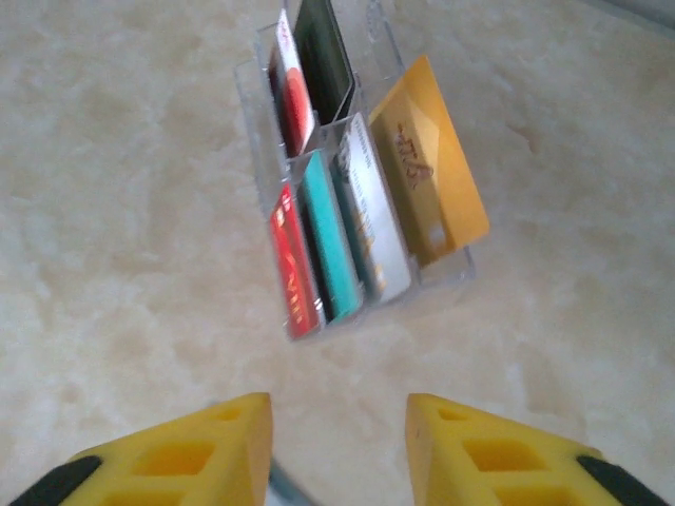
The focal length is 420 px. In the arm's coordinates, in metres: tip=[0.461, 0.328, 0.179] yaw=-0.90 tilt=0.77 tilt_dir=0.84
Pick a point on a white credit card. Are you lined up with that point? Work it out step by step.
White credit card: at (371, 221)
Where the gripper would land if lowered vertically: (382, 397)
Offset right in the picture ≈ 0.003 m
Offset up in the picture ≈ 0.077 m
Picture right, in the arm's axes = (cos(yaw), sin(yaw)) = (cos(-0.90), sin(-0.90)) = (0.622, -0.783)
Picture up, in the arm's axes = (-sin(yaw), cos(yaw)) = (0.783, 0.622)
Move = offset right × picture right + offset up × picture up = 0.003 × (0.622, -0.783) + 0.077 × (0.783, 0.622) = (0.062, 0.046) m
Target = tip + move = (0.461, 0.328) + (0.062, 0.046) = (0.523, 0.374) m
Distance to move = √(0.062² + 0.046²) = 0.077 m
Lined up (within 0.02 m)? 0.077 ≥ 0.02, so no
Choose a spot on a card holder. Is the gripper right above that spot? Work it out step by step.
Card holder: at (373, 53)
Where the gripper would land if lowered vertically: (382, 397)
Offset right in the picture ≈ 0.003 m
Offset up in the picture ≈ 0.248 m
Picture right, in the arm's axes = (cos(yaw), sin(yaw)) = (cos(-0.90), sin(-0.90)) = (0.622, -0.783)
Picture up, in the arm's axes = (-sin(yaw), cos(yaw)) = (0.783, 0.622)
Move = offset right × picture right + offset up × picture up = 0.003 × (0.622, -0.783) + 0.248 × (0.783, 0.622) = (0.196, 0.152) m
Target = tip + move = (0.461, 0.328) + (0.196, 0.152) = (0.657, 0.480) m
Distance to move = √(0.196² + 0.152²) = 0.248 m
Lined up (within 0.02 m)? 0.248 ≥ 0.02, so no
